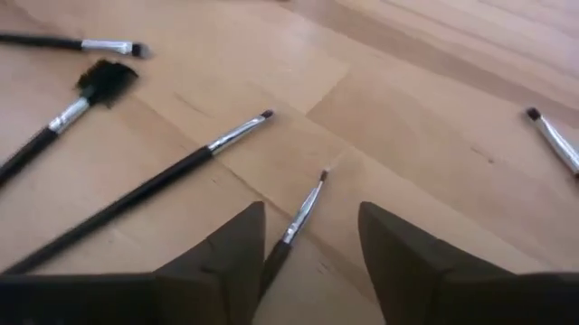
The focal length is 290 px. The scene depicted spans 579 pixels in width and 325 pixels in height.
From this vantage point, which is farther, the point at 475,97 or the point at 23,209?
the point at 475,97

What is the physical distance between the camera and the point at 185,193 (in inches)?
5.16

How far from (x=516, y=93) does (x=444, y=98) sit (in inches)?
1.57

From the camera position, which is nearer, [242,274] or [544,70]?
[242,274]

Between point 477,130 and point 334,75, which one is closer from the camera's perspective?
point 477,130

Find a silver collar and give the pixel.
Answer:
[237, 134]

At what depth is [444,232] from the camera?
121 millimetres

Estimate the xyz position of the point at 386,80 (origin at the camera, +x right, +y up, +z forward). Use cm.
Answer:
(5.6, 4.7, 16.4)

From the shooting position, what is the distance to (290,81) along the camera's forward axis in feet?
0.539

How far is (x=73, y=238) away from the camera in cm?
12.0

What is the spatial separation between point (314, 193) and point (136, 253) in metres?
0.078

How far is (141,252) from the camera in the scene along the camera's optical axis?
11.9cm

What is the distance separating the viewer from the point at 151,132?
0.486ft

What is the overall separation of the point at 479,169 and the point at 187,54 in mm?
169

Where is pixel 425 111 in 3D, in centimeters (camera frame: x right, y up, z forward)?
(7.2, 2.8, 15.2)

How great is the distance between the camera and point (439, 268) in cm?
6.2

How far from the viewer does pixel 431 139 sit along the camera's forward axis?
144mm

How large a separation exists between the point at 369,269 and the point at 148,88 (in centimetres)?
14.6

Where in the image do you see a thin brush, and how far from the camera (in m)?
(303,209), 0.126 m
